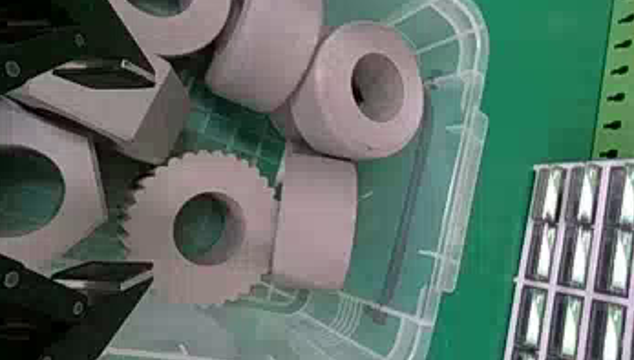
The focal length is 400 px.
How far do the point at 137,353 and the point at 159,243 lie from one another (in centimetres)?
8.9

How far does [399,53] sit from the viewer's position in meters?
0.289

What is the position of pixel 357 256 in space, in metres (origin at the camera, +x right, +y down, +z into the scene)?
(0.033, 0.063, 0.326)

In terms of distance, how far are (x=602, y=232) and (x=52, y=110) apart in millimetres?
538

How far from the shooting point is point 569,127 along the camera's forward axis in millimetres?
600

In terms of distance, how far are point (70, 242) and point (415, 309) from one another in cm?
21.1

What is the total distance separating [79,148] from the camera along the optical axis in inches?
8.78

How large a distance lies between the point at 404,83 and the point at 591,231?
0.337 meters

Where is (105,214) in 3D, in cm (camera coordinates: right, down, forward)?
(-12.3, 2.0, 23.0)

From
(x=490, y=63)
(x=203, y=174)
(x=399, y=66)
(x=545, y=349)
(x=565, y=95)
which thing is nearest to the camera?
(x=203, y=174)

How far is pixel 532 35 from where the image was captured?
1.835ft

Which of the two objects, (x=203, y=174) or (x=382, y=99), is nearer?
(x=203, y=174)

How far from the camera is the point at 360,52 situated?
27.0 centimetres

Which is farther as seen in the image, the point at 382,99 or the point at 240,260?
the point at 382,99

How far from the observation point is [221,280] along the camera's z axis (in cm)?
26.7

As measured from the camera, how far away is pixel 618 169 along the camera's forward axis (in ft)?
1.507

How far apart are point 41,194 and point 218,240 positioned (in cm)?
12.2

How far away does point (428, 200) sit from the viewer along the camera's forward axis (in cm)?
28.2

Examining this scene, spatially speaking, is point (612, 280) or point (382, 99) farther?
point (612, 280)

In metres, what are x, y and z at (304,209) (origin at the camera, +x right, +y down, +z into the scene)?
(-0.008, 0.019, 0.257)

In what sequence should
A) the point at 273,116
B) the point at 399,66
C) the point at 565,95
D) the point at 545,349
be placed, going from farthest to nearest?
the point at 565,95
the point at 545,349
the point at 273,116
the point at 399,66

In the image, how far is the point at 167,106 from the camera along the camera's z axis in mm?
232

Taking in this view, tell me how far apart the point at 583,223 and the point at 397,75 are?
0.343 m
